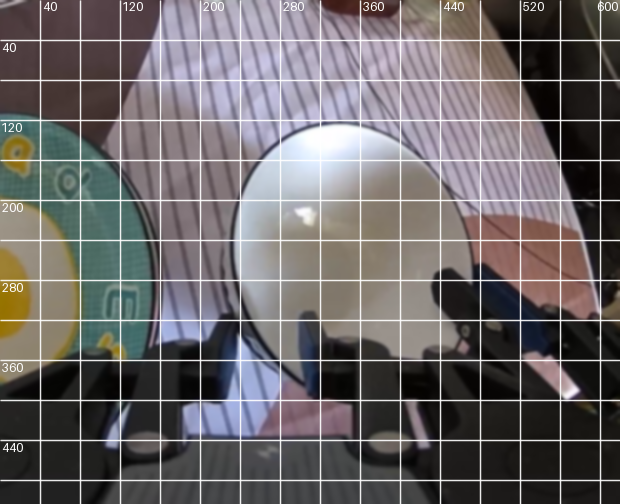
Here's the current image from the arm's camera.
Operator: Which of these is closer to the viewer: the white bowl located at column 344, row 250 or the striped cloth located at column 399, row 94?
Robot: The white bowl
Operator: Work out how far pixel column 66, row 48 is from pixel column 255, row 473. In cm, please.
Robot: 32.4 cm
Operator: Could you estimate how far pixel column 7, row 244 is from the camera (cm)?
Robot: 19.8 cm
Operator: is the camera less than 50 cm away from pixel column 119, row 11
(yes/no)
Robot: Yes
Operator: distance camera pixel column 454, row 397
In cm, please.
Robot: 7.6 cm
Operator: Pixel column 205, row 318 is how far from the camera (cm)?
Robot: 24.6 cm
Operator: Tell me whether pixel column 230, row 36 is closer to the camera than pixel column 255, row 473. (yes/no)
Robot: No
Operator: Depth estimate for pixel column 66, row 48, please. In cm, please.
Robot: 25.0 cm
